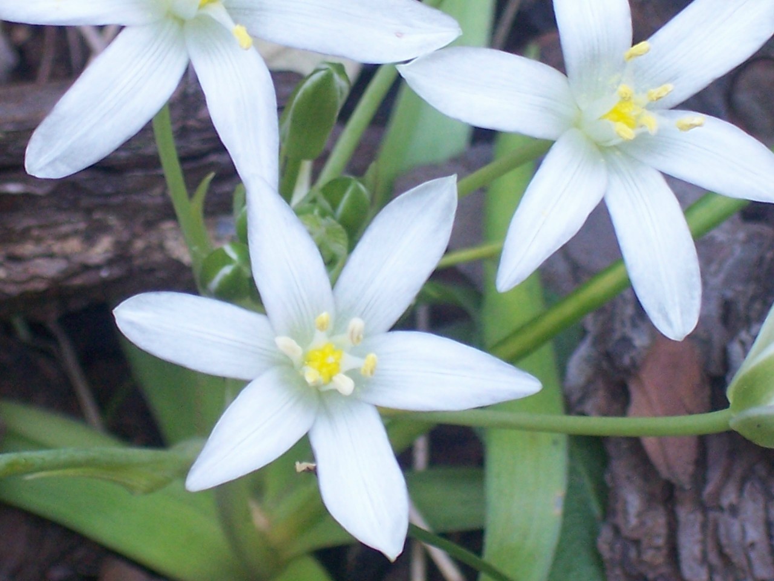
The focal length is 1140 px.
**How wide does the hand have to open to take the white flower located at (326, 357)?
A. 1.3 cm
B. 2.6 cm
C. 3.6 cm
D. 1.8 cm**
C

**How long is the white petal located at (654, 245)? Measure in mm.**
17 mm.

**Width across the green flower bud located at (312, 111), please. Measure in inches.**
0.2 in.

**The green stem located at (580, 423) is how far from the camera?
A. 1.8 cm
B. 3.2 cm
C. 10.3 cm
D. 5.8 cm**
C

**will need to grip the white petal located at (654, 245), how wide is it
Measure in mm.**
6 mm.

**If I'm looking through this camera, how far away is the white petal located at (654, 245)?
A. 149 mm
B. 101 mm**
B

